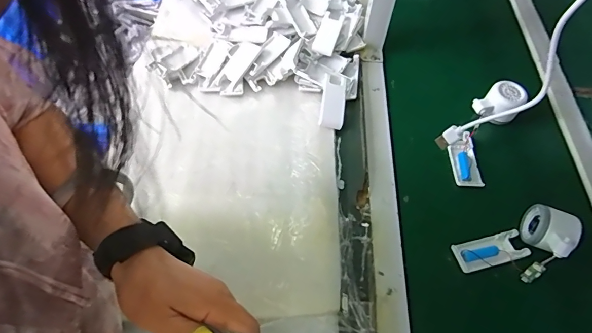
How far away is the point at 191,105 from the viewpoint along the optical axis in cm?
65.2

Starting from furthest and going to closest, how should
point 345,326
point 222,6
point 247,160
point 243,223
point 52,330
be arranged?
point 222,6 > point 247,160 > point 243,223 > point 345,326 > point 52,330

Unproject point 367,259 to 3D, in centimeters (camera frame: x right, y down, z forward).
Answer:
(9.8, 12.8, 52.6)

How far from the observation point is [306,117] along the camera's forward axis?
0.648 metres

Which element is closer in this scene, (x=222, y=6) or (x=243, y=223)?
(x=243, y=223)

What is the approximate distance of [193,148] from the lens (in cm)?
61.3

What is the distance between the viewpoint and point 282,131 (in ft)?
2.081

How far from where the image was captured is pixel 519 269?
525mm

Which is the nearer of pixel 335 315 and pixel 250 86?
pixel 335 315

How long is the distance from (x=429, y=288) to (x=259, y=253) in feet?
0.759

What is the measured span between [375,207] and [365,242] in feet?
0.190

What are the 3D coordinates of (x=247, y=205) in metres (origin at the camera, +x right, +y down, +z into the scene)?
(-0.071, 0.057, 0.553)

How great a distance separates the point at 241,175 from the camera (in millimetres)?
582

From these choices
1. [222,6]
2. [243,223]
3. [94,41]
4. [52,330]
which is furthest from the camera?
[94,41]

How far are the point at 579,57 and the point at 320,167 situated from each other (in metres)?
0.737

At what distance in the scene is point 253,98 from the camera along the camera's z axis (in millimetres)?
663

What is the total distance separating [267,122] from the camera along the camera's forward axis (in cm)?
64.3

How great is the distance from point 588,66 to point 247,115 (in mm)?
807

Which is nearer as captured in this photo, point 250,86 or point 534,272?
point 534,272

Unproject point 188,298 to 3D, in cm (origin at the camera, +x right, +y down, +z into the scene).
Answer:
(-7.9, 9.7, 28.3)

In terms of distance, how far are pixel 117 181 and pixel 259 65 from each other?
394 mm

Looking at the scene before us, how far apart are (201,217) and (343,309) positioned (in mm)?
228

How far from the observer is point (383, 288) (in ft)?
1.667
